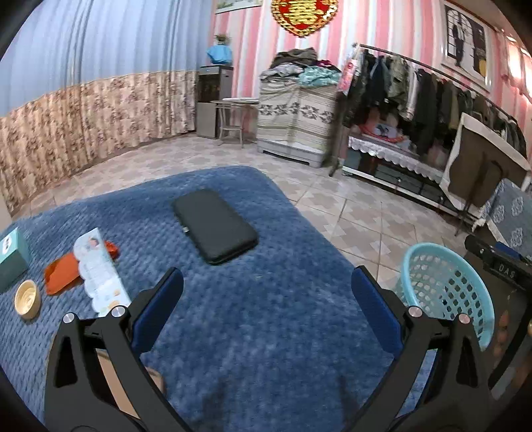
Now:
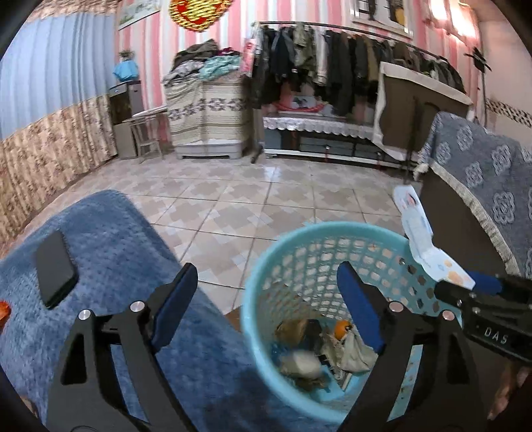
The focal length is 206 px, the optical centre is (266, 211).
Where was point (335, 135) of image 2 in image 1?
[408, 170]
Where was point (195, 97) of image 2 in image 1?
[290, 99]
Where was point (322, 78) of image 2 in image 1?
[409, 115]
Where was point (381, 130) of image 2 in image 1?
[449, 176]
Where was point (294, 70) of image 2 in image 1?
[386, 100]
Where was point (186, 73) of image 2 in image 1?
[285, 74]
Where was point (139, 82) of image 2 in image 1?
[231, 69]
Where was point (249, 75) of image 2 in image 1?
[346, 94]
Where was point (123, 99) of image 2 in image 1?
[212, 81]
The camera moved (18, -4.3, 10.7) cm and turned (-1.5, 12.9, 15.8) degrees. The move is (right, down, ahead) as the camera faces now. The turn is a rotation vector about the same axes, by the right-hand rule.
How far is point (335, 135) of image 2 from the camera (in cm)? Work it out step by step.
Match in image 1: (408, 170)
Lens distortion: too large to triangulate
Depth by eye ≈ 171.4 cm
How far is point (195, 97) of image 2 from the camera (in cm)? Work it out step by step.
Match in image 1: (290, 99)
Lens distortion: too large to triangulate
Depth by eye ≈ 157.7 cm
